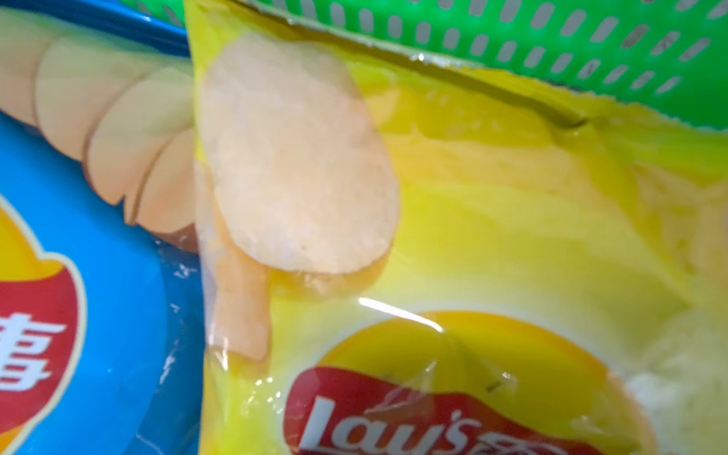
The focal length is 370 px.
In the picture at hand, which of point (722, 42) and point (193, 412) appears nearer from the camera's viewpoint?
point (722, 42)

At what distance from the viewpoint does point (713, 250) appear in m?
0.066

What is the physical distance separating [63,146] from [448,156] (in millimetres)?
84

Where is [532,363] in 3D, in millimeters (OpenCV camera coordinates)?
(33, 25, 68)

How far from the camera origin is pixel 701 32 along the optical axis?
7.6cm

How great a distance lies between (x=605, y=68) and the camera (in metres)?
0.089

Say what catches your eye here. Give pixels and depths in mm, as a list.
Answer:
- yellow bag [509, 223]: 69 mm

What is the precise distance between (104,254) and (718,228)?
0.130 m

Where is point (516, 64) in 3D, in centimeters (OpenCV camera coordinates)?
(3.8, -3.7, 9.4)

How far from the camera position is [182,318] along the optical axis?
9.8 centimetres

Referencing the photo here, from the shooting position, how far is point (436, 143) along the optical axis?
73 mm

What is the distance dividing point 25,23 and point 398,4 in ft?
0.279

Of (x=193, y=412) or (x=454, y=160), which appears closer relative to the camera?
(x=454, y=160)

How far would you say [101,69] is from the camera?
0.315ft

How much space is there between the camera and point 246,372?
7.5 cm

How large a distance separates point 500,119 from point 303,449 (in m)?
0.075

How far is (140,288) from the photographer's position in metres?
0.095
